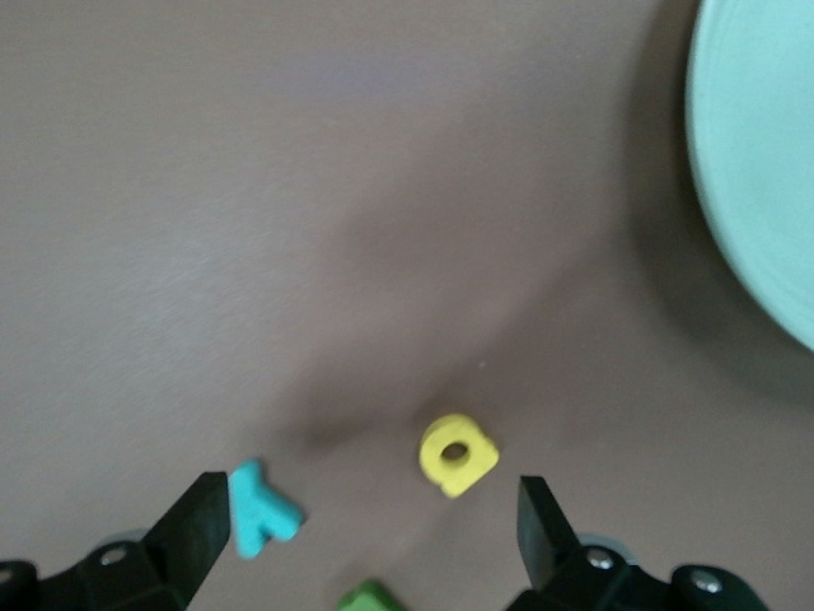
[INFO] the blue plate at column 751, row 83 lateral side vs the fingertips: right
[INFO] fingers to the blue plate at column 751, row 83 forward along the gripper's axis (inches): 0.6
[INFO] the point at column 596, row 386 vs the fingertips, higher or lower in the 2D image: higher
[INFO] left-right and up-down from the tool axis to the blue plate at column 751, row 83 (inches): right by 4.9, up by 5.3
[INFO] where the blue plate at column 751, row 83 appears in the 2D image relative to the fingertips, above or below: above
